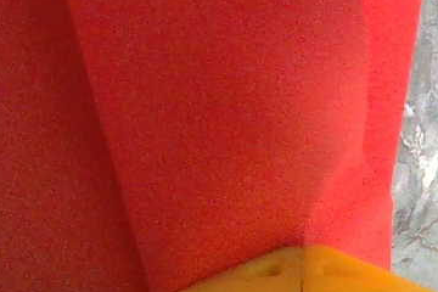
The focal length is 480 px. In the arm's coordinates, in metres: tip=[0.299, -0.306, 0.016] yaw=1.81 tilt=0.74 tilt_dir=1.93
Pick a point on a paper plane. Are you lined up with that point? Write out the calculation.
Paper plane: at (174, 44)
Going straight down, the gripper lands at: (291, 268)
Gap right in the image ≈ -0.023 m
Gap up in the image ≈ 0.051 m
Image right, in the arm's axes = (cos(yaw), sin(yaw)) = (cos(1.81), sin(1.81)) = (-0.237, 0.972)
Image up, in the arm's axes = (-sin(yaw), cos(yaw)) = (-0.972, -0.237)
Move = gap right × image right + gap up × image up = -0.023 × (-0.237, 0.972) + 0.051 × (-0.972, -0.237) = (-0.044, -0.034) m
Target = tip + move = (0.299, -0.306) + (-0.044, -0.034) = (0.255, -0.340) m
Length of the move = √((-0.044)² + (-0.034)²) = 0.056 m
Lined up (within 0.02 m)? 0.056 ≥ 0.02, so no
